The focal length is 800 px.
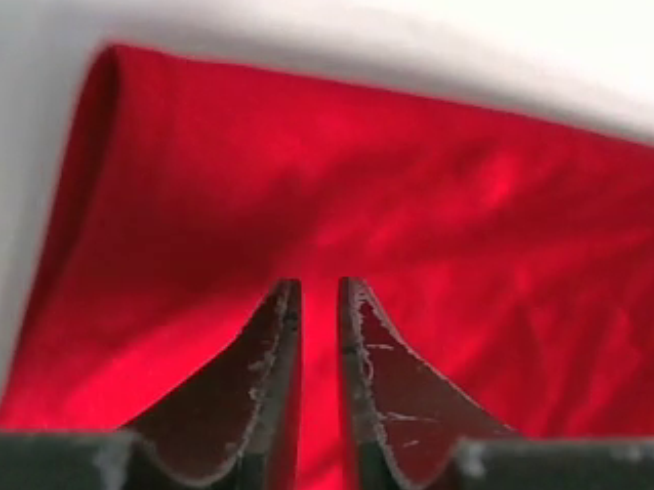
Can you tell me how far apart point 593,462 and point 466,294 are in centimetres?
16.2

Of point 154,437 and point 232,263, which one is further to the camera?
point 232,263

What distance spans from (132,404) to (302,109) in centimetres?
6.6

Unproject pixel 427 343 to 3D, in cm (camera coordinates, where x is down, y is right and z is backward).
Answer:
(2.3, 2.4, -19.8)

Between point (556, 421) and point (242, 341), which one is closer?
point (242, 341)

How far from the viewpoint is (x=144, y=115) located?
0.127 metres

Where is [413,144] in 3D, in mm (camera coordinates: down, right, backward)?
(-20, 17, -158)

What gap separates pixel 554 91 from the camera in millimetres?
166

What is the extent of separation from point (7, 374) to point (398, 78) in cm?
8.5

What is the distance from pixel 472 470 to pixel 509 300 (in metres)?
0.170

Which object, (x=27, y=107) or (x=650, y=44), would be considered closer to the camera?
(x=27, y=107)

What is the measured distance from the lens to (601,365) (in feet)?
0.800

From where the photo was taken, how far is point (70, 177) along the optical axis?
0.414 feet

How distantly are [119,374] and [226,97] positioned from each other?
0.057 metres

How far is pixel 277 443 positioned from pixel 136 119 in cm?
5.7

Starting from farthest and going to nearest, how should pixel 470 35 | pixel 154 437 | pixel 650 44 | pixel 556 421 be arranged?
pixel 556 421 → pixel 650 44 → pixel 470 35 → pixel 154 437

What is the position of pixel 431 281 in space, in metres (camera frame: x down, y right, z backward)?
(0.008, 0.024, -0.186)

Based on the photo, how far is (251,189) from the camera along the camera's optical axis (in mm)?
145

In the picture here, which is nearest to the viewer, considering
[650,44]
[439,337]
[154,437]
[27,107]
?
[154,437]

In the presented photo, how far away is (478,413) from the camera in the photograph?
0.089 m

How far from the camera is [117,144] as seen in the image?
128mm

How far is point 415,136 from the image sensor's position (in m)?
0.157

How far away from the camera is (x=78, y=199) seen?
0.425 feet
